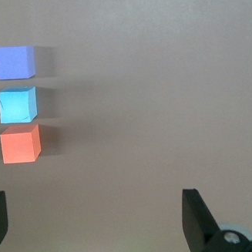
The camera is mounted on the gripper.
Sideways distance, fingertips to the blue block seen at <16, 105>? Left: 17.2 cm.
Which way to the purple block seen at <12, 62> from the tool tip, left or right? Left.
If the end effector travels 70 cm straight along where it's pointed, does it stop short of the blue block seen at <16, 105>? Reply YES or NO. NO.
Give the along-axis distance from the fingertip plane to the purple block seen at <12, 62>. 40.5 cm.
